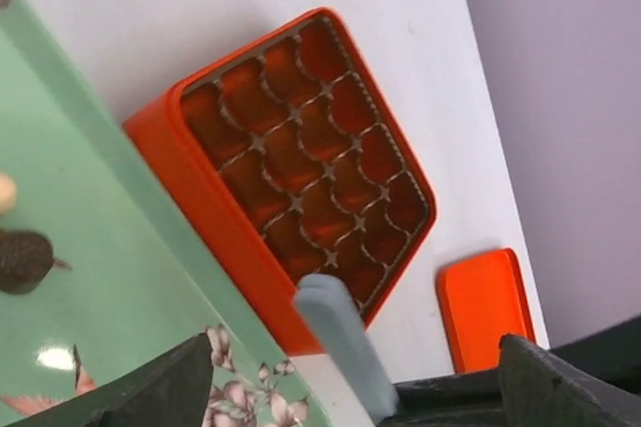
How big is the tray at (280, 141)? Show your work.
Physical span ~ 18.3 cm
Edges: (224, 58), (370, 320)
Apparent span = sqrt((370 - 224)**2 + (320 - 58)**2) = 300 px
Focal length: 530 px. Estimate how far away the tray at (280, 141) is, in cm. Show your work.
Depth = focal length * physical span / apparent span = 530 * 18.3 / 300 = 32.3 cm
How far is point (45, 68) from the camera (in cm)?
26.5
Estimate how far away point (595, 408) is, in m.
0.091
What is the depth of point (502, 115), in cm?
76.5
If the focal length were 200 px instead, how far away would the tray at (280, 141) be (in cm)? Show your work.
Depth = focal length * physical span / apparent span = 200 * 18.3 / 300 = 12.2 cm
